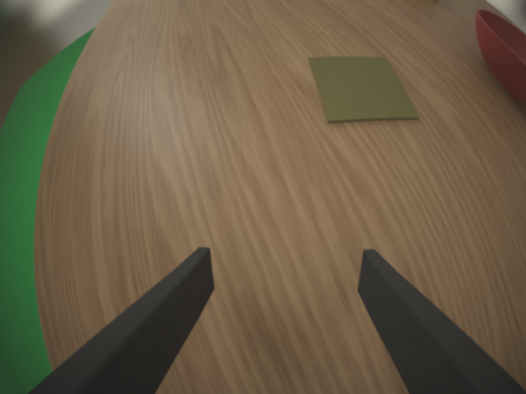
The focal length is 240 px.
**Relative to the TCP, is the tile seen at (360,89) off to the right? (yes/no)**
Yes.

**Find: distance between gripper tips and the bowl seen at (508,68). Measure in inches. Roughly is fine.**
Around 11 inches.

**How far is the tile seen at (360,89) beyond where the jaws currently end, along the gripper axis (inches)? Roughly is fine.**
Around 3 inches.

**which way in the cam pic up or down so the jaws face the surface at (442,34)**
Up.

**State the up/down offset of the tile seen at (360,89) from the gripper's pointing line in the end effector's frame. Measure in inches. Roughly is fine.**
Up by 4 inches.

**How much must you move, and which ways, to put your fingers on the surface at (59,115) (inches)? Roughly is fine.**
Left by 11 inches; up by 5 inches; forward by 4 inches.

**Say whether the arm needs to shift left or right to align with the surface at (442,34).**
Right.

